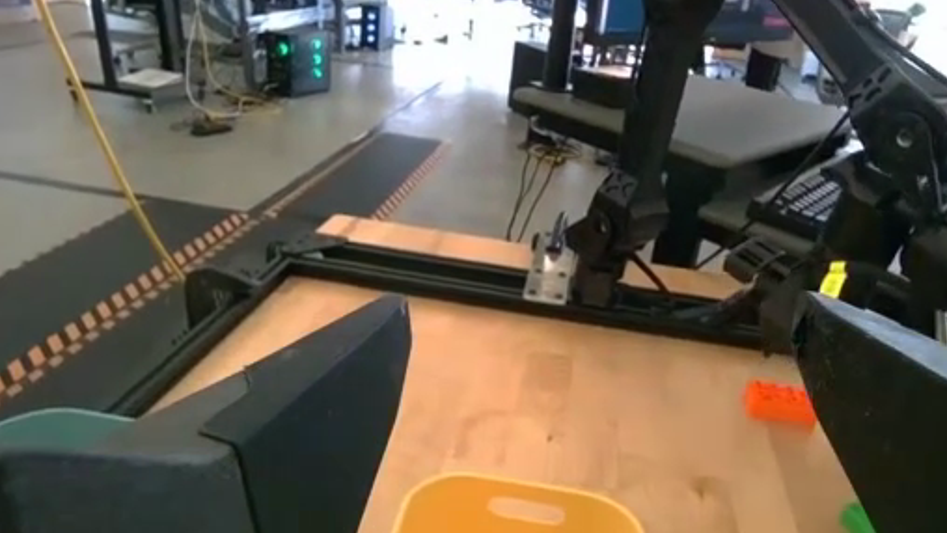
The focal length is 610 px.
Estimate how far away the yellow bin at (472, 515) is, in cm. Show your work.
Actual size ≈ 13.7 cm
Edge pixels: (399, 514), (631, 514)
Size in the image = 631 - 399 = 232 px
Depth = focal length * actual size / size in the image = 610 * 13.7 / 232 = 36.0 cm
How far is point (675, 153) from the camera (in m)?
0.93
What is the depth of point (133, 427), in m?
0.06
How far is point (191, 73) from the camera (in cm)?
439.2
